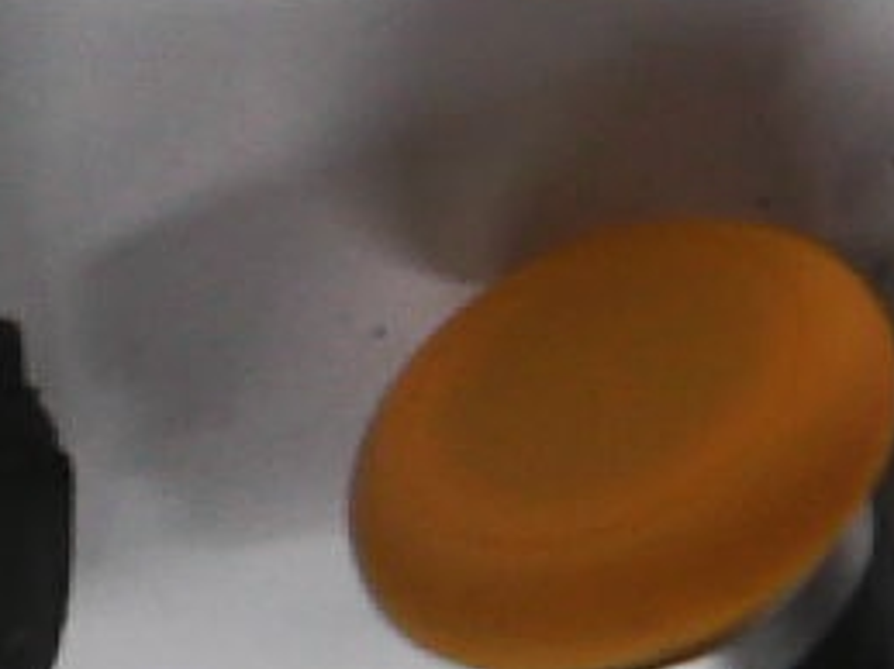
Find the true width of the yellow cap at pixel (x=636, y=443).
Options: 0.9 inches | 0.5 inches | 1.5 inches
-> 1.5 inches
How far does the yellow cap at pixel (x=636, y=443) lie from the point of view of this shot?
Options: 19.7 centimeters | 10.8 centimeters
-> 10.8 centimeters
